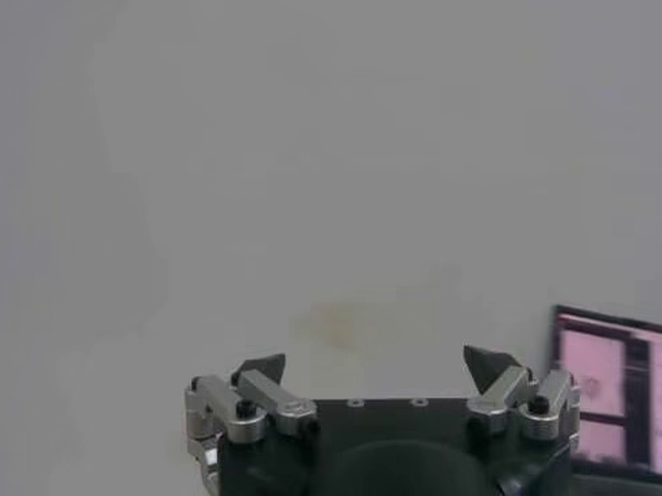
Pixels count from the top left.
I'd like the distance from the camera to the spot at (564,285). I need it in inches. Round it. approx. 27 inches
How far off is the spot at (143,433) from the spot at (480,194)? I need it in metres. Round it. approx. 0.58 metres
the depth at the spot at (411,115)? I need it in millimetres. approx. 684 millimetres
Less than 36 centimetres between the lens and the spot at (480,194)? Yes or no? no
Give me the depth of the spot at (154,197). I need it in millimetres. approx. 627 millimetres
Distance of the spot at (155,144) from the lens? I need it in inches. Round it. approx. 25 inches
